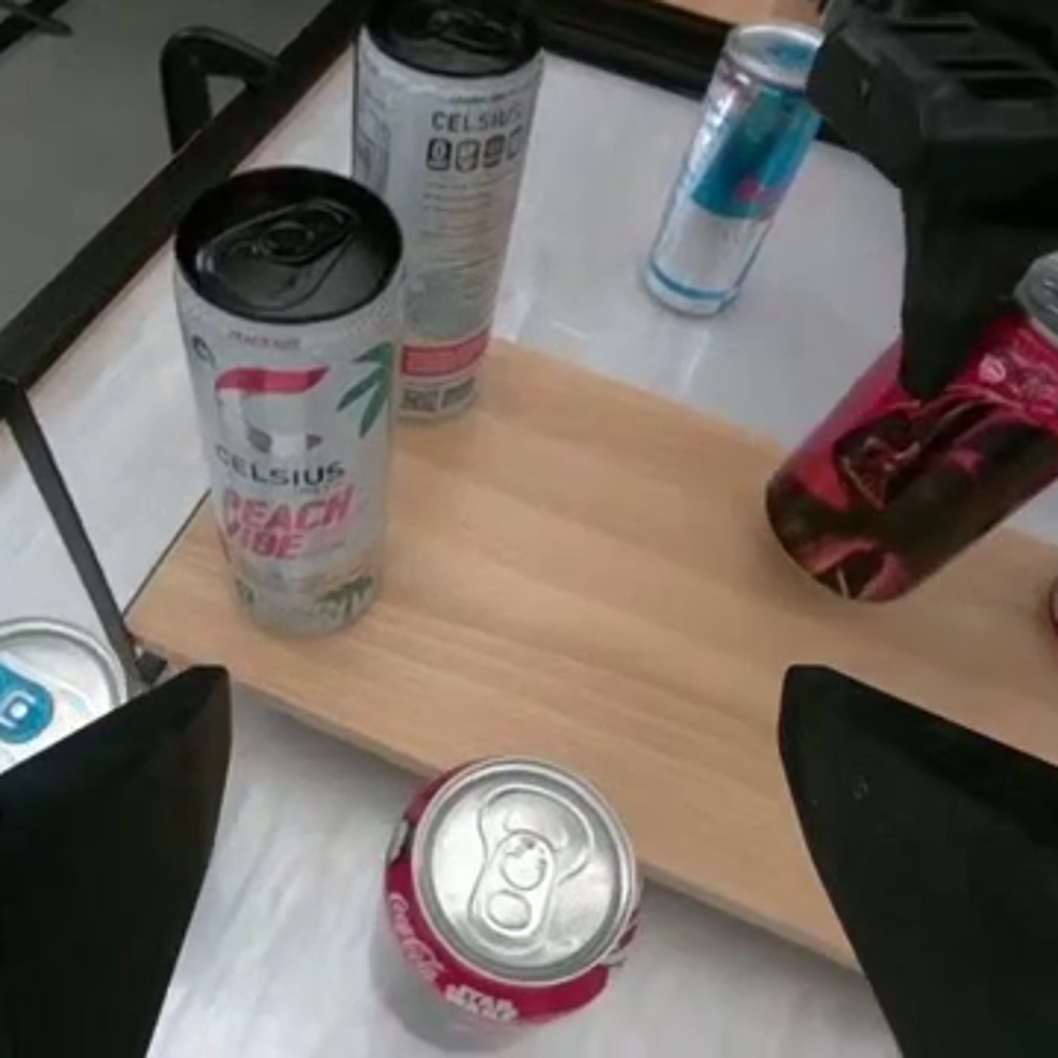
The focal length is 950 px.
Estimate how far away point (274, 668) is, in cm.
33.2
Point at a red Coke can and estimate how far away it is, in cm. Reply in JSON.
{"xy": [509, 900], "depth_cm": 22.4}
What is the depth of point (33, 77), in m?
1.96
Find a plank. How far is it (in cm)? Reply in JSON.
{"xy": [712, 589], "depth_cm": 36.5}
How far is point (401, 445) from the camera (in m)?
0.39
